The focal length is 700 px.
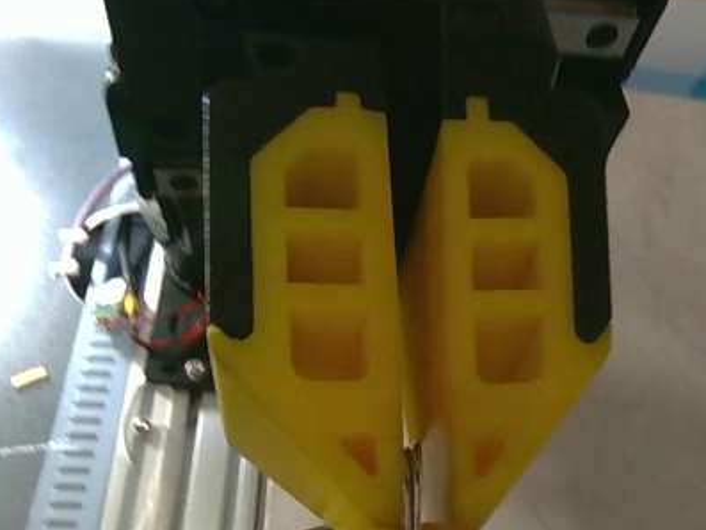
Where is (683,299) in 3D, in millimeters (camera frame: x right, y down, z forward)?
(274, 28, 560)

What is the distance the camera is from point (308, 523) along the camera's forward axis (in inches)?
16.84

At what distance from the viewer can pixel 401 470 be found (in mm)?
92

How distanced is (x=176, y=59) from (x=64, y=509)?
378 millimetres

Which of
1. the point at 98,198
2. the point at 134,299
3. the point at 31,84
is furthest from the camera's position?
the point at 31,84

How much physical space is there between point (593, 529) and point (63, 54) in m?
0.575

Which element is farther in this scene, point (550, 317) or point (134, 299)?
point (134, 299)

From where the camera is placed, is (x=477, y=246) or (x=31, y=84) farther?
(x=31, y=84)

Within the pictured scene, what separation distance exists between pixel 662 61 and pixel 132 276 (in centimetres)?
59.1

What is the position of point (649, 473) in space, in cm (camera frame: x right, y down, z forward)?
(20.9, 14.7, 46.9)

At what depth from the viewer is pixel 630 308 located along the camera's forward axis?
0.549 metres

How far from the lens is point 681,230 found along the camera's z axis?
1.980 feet

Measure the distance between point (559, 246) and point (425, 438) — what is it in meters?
0.034

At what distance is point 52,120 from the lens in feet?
1.931

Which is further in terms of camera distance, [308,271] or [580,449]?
[580,449]

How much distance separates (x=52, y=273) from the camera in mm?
509

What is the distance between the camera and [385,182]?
10.0 cm

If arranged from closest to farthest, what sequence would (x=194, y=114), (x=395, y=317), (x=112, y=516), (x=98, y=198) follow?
(x=395, y=317), (x=194, y=114), (x=112, y=516), (x=98, y=198)

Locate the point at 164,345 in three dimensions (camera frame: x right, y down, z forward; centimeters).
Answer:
(-12.6, 5.5, 47.5)

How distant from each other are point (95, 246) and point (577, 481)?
0.384m

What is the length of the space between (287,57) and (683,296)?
53.7cm

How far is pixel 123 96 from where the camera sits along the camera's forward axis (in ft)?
0.404

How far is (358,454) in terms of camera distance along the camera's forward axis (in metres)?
0.091
